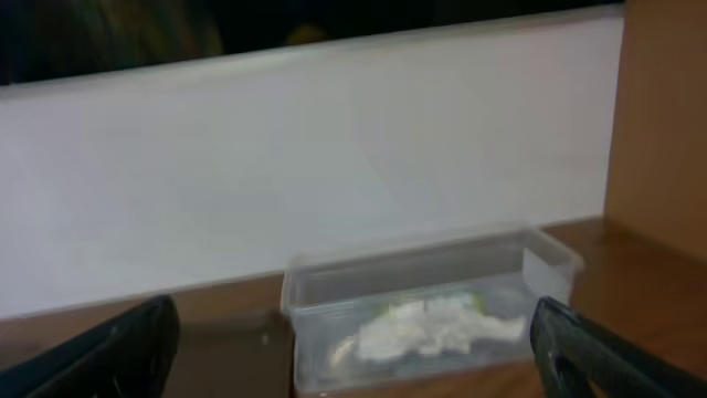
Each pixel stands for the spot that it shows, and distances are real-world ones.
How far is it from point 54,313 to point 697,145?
1059mm

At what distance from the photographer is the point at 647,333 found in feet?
1.315

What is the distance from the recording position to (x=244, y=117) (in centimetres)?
58.2

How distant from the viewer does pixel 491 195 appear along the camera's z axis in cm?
66.2

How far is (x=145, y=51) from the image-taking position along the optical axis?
1.865 ft

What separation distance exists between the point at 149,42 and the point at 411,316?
1.865 feet

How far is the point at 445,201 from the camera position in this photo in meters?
0.656

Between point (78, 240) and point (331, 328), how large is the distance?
49.5 centimetres

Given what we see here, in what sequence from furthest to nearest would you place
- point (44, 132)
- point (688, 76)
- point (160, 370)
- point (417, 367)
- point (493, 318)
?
point (44, 132), point (688, 76), point (493, 318), point (417, 367), point (160, 370)

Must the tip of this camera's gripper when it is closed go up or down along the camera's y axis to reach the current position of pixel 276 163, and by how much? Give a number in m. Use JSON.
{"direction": "up", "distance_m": 0.093}

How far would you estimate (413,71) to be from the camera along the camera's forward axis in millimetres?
588

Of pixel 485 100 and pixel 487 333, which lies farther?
pixel 485 100

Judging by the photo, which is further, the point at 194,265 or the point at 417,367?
the point at 194,265

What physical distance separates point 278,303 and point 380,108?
354 mm

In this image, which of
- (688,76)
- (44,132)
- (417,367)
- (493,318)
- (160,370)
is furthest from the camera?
(44,132)

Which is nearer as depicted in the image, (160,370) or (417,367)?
(160,370)

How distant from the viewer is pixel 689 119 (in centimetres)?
52.1

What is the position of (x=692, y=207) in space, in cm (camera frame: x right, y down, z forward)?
(51.0, 1.5, 53.0)

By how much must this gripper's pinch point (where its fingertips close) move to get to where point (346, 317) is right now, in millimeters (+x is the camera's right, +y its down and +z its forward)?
(-4, 96, 294)

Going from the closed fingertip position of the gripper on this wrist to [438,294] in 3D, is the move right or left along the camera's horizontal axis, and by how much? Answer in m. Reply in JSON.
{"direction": "right", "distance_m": 0.103}

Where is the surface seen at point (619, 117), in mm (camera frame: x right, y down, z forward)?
(485, -144, 640)

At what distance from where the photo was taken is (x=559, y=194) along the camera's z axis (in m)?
0.677

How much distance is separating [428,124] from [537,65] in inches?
8.30

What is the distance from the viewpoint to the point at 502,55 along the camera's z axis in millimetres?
596

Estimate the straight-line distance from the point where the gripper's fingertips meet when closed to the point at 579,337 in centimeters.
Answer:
5.3

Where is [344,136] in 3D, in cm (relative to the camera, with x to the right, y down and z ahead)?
(-1.0, -10.3, 60.5)

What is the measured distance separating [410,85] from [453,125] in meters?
0.103
